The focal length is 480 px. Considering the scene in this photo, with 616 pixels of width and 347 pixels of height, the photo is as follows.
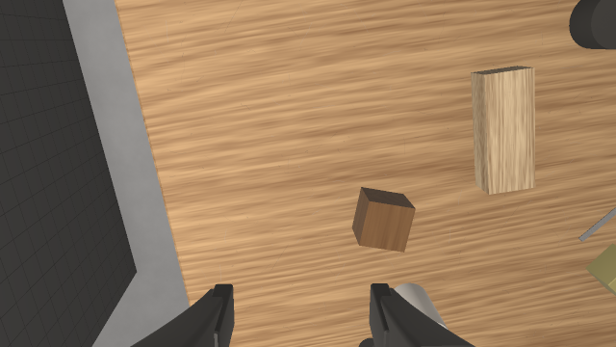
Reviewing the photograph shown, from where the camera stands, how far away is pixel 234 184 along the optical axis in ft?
1.27

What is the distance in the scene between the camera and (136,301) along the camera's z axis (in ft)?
4.11

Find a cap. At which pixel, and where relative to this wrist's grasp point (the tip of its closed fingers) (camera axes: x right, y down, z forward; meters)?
(594,24), offset (0.208, -0.149, 0.188)

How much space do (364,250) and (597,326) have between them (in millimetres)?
237

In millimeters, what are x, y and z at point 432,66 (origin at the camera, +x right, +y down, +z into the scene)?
(97, -83, 372)

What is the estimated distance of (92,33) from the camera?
107.2cm

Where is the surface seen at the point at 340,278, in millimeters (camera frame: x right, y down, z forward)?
(28, 91, 415)

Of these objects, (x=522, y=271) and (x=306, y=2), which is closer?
(x=306, y=2)

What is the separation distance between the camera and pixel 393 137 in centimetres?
38.5

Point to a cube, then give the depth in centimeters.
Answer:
(383,220), 36.4 centimeters

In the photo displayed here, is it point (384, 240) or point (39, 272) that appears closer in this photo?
point (384, 240)

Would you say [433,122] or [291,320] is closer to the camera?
[433,122]

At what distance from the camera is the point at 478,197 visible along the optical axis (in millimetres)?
403

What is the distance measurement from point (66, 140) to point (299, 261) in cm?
74.8

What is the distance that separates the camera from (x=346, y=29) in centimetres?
36.0

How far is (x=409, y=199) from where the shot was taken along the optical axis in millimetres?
400

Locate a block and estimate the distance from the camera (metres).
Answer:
(503,128), 0.361 metres

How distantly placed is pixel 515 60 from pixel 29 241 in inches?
30.05

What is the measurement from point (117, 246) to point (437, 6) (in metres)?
0.99

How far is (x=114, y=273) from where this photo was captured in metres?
1.09
